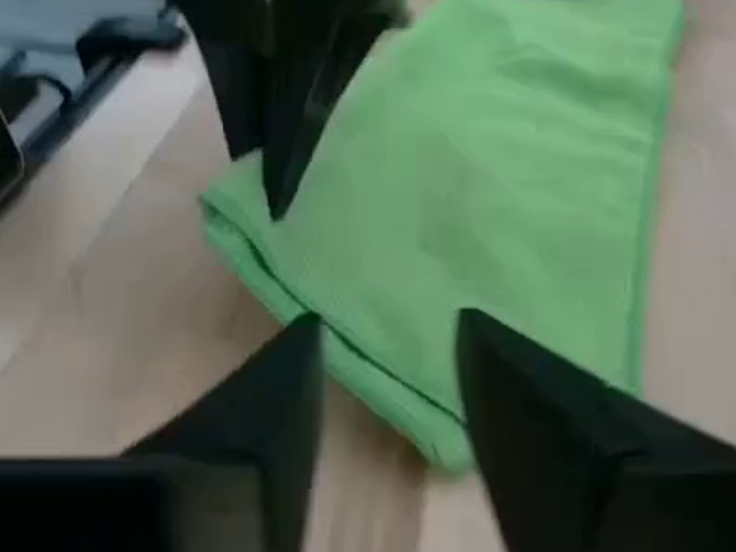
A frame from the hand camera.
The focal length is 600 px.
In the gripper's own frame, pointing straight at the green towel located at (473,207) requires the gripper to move down.
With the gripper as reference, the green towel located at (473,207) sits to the right.
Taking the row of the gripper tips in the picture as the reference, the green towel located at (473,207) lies above it.
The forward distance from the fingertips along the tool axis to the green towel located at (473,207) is 14.2 cm.
